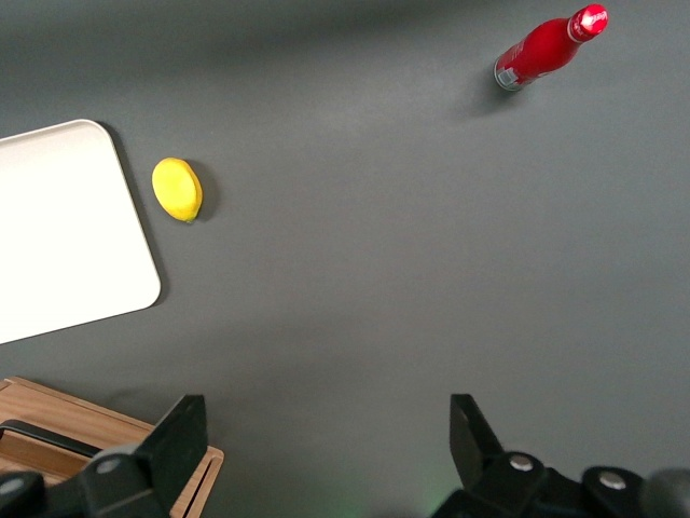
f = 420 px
camera-to-spot at (494, 49) distance (m)	0.56
the spot at (546, 292) to the cabinet at (77, 433) dist (m)	0.69
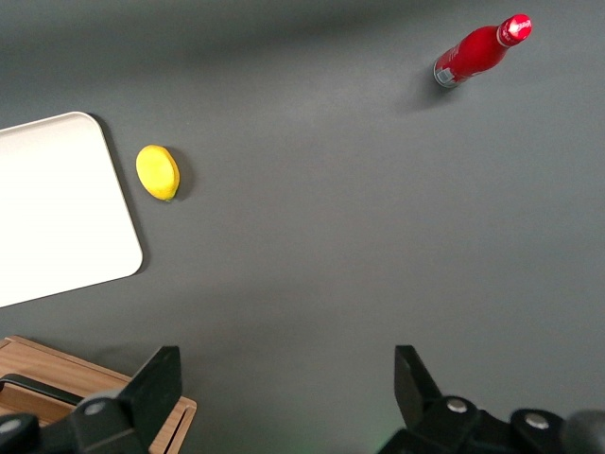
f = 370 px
camera-to-spot at (587, 163) distance (m)	0.60
the cabinet at (70, 370) to the spot at (376, 181) dist (m)	0.59
